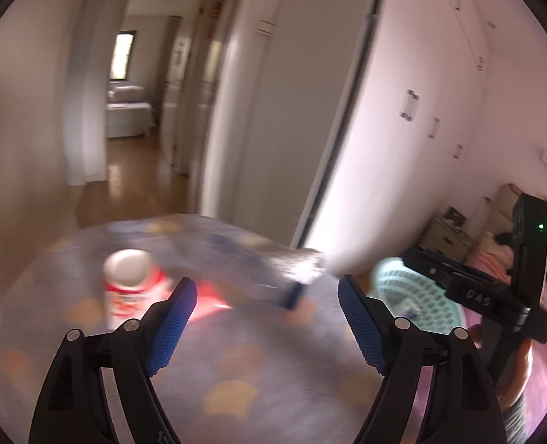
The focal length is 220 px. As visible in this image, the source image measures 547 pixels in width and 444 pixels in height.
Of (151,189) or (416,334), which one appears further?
(151,189)

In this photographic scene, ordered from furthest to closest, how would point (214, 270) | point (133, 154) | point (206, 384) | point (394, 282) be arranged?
point (133, 154), point (394, 282), point (214, 270), point (206, 384)

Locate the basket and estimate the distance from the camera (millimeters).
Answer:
(410, 290), 489 millimeters

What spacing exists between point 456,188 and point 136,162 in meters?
3.57

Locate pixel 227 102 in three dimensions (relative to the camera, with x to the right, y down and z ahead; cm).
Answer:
(-21.0, -55.2, 91.8)

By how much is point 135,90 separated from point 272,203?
422.5cm

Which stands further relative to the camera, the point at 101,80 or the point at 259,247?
the point at 101,80

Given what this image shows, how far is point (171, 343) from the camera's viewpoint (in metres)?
0.08

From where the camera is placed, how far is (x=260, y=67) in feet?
2.88

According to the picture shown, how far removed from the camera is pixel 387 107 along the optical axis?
2.046ft

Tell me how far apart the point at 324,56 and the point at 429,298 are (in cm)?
79.3

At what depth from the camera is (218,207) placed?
124.8 cm

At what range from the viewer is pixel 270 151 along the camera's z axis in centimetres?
91.3

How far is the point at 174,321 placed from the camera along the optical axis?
0.08 m

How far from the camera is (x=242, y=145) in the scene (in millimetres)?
1095

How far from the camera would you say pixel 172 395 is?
0.15 metres

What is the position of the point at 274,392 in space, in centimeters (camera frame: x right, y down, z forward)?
(0.2, 17.3, 18.0)

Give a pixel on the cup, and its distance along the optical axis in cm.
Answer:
(132, 285), 16.6 cm

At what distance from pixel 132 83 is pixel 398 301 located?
17.573 ft
